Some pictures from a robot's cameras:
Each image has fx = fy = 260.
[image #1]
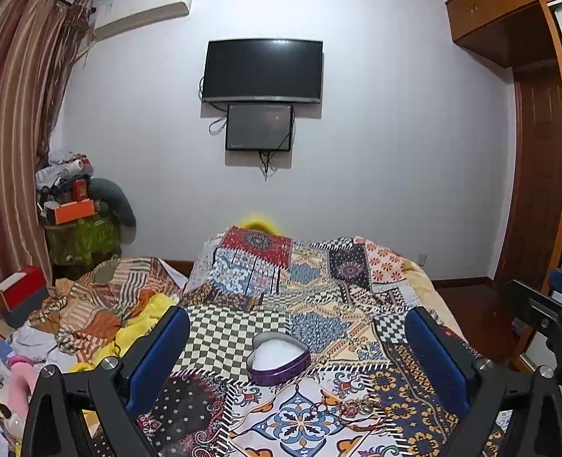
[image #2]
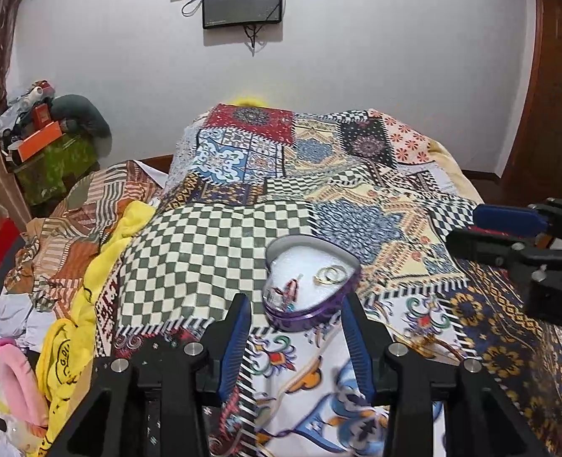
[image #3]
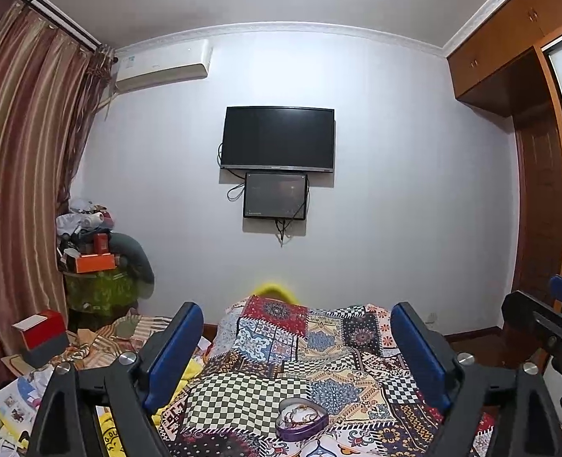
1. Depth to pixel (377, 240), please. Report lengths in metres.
1.66
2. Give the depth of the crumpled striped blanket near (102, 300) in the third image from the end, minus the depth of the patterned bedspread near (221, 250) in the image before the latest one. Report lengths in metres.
0.52
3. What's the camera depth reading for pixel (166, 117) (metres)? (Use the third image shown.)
1.69
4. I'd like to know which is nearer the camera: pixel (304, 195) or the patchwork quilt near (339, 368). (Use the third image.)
patchwork quilt near (339, 368)
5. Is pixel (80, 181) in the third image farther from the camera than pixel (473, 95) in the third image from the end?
Yes
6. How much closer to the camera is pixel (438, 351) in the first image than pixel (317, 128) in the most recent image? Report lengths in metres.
1.50
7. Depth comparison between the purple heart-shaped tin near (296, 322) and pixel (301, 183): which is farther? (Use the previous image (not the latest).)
pixel (301, 183)
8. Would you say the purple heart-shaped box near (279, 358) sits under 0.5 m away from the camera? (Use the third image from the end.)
Yes
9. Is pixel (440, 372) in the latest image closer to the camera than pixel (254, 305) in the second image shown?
Yes
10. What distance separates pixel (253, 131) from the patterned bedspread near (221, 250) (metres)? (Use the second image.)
0.43
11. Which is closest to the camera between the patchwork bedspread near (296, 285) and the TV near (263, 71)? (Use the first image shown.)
patchwork bedspread
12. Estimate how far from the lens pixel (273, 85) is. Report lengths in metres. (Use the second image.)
1.26
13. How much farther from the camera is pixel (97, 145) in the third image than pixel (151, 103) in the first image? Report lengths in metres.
0.27
